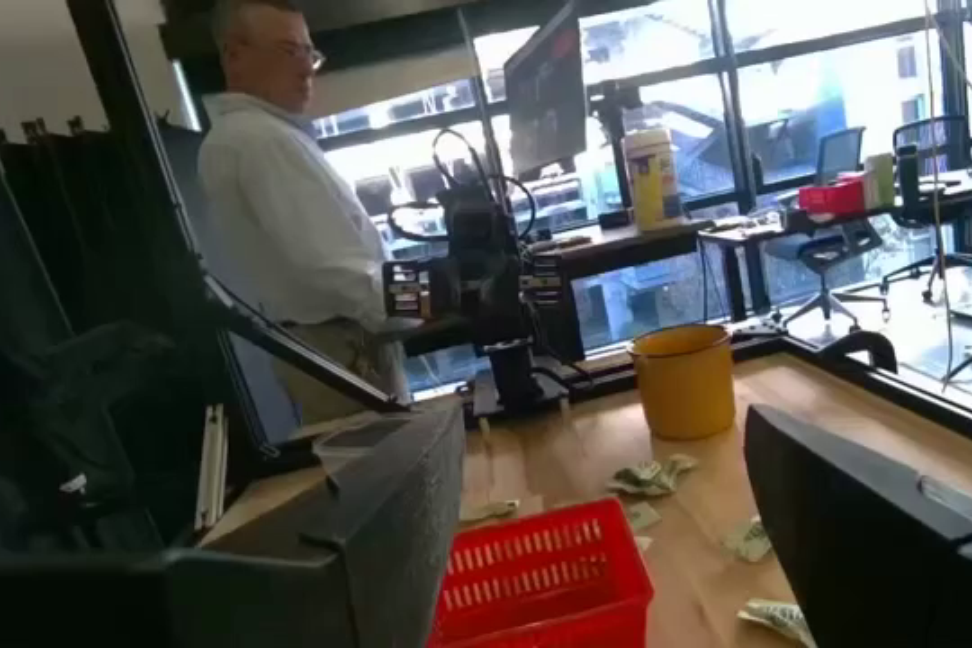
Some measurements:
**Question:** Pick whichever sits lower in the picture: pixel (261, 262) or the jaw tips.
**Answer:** The jaw tips

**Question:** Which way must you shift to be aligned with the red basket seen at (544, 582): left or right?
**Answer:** Left

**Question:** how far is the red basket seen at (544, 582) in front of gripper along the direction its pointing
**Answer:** Approx. 8.8 inches

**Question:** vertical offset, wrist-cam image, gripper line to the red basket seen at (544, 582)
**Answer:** Down by 10.1 inches

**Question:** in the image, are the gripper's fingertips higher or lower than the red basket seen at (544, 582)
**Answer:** Higher

